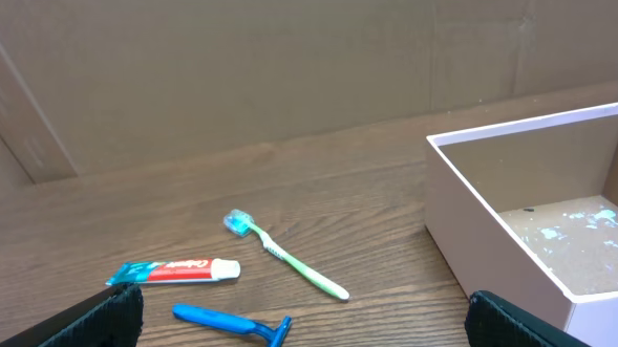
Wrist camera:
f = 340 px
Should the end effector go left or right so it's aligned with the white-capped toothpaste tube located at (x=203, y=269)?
Left.

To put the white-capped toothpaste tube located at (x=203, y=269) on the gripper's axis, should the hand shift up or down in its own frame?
Down.

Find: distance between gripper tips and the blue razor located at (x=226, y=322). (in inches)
About 8.4 in.

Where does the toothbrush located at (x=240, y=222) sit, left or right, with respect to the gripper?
Left.

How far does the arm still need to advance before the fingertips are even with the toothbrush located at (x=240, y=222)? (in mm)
About 271 mm.

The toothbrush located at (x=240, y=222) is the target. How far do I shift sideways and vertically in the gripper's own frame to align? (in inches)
2.9 in left, 5.9 in down.

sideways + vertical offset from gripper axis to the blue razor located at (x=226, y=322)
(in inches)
2.5 in left, 6.1 in down.

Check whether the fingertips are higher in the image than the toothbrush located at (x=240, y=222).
No.

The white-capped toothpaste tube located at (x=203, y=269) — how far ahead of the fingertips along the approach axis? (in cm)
About 19.3 cm.

